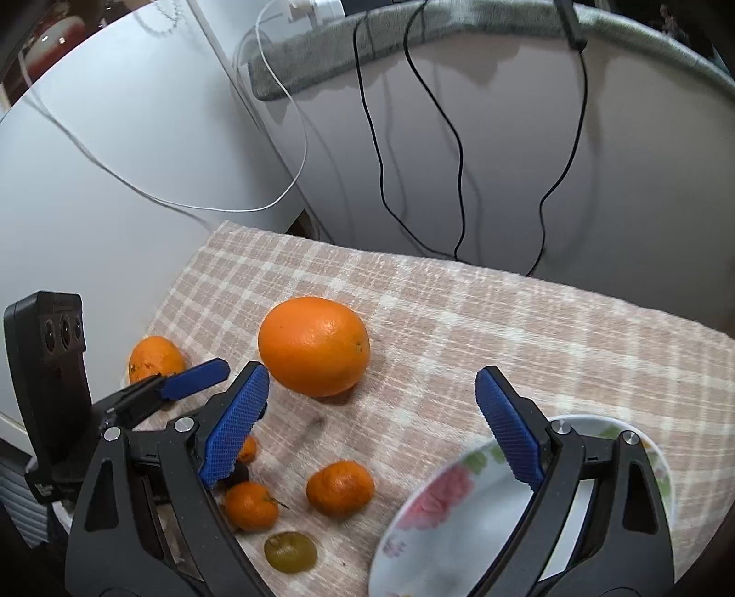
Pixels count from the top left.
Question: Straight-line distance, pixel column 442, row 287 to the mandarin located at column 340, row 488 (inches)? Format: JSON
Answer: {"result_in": 6.2}

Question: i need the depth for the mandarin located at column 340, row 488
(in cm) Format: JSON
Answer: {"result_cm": 12.4}

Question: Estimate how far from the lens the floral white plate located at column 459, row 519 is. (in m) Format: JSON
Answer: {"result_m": 0.111}

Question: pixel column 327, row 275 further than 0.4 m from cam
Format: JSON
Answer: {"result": false}

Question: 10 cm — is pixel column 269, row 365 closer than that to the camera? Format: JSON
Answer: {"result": false}

